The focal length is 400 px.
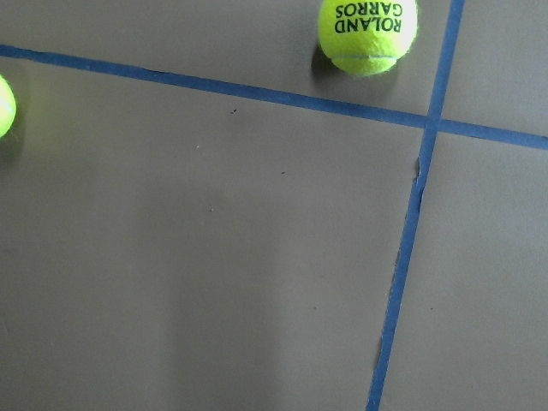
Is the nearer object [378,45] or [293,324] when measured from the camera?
[378,45]

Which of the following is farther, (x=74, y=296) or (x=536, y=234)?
(x=74, y=296)

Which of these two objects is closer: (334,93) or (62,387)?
(334,93)

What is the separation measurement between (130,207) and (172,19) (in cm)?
16.2

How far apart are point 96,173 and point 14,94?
0.10 m

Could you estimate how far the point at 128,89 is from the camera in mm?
335

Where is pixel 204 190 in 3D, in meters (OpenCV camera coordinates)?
(-0.059, -0.011, 0.335)

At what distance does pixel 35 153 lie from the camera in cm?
34.3

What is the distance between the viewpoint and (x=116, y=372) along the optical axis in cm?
34.9

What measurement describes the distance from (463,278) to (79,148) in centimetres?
34.2

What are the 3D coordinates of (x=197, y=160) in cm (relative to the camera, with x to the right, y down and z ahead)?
(-6.5, -3.7, 33.4)

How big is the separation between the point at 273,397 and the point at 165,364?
3.87 inches

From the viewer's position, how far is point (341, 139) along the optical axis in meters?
0.33

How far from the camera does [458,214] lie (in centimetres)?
32.1

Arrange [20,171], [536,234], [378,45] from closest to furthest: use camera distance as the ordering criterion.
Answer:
[378,45] → [536,234] → [20,171]

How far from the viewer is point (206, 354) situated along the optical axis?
0.34 m

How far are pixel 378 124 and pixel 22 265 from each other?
0.33 metres

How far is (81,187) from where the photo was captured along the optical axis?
34.2 centimetres

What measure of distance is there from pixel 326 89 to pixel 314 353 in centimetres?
22.1

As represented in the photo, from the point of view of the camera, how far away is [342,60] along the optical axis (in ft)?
0.92

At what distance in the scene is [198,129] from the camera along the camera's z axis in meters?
0.33

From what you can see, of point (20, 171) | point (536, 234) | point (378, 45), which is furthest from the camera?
point (20, 171)

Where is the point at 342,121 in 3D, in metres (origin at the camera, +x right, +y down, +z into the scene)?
(0.056, -0.068, 0.324)
